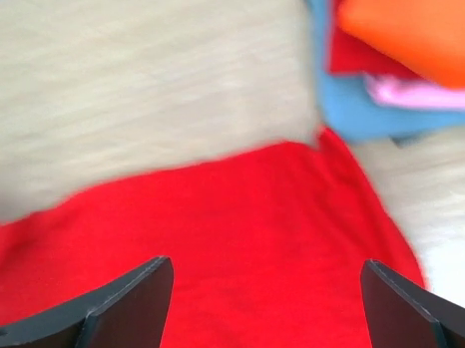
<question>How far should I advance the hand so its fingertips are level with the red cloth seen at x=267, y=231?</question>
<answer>About 13.1 cm</answer>
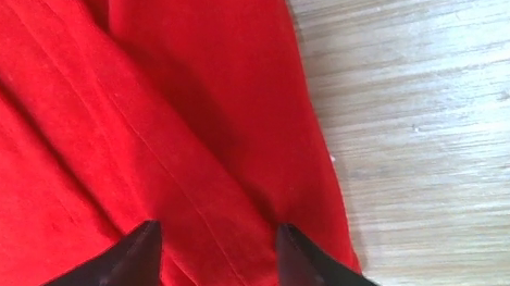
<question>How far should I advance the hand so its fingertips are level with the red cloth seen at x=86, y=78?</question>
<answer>About 4.5 cm</answer>
